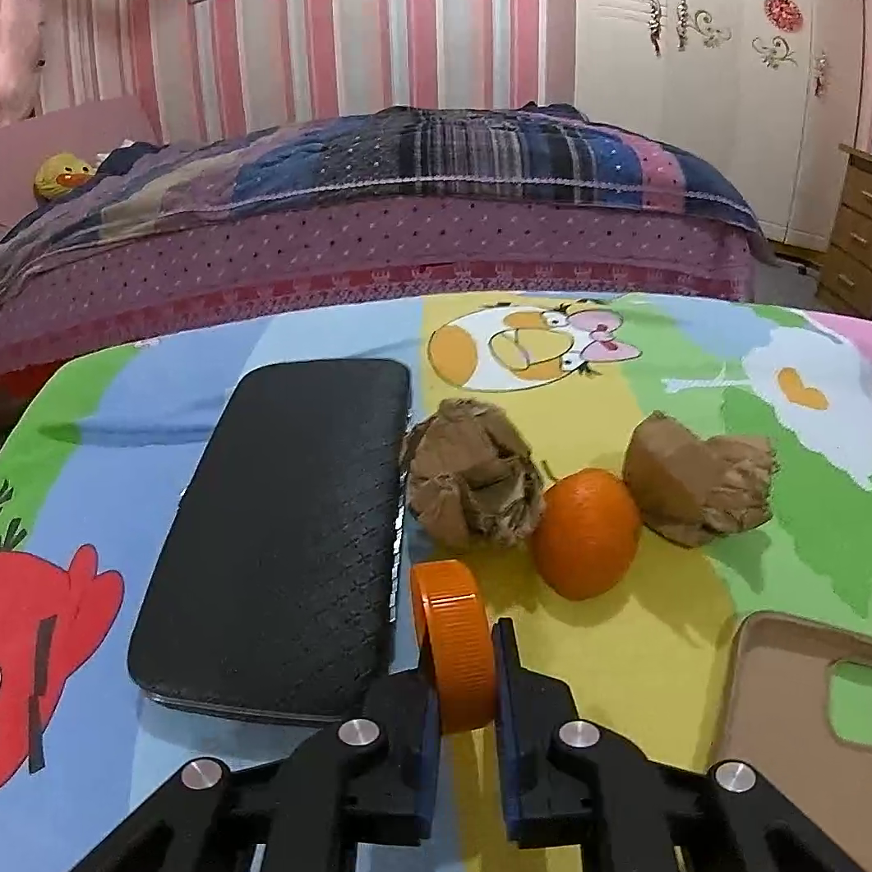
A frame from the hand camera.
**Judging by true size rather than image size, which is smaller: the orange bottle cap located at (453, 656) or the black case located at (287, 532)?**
the orange bottle cap

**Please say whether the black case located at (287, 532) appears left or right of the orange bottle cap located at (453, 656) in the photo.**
left

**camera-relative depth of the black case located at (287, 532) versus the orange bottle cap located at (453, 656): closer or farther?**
farther

